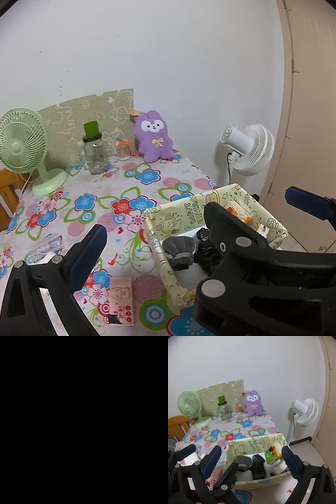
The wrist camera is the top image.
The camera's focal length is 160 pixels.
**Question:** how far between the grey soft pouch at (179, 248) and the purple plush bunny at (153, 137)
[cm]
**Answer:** 44.1 cm.

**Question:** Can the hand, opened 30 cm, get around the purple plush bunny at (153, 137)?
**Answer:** Yep.

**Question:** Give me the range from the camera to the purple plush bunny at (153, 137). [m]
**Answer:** 0.582 m.

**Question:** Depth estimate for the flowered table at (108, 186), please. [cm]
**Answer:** 47.7 cm.

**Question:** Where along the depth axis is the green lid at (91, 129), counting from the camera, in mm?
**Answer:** 469 mm.

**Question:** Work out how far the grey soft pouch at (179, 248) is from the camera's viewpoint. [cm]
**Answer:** 24.7 cm.

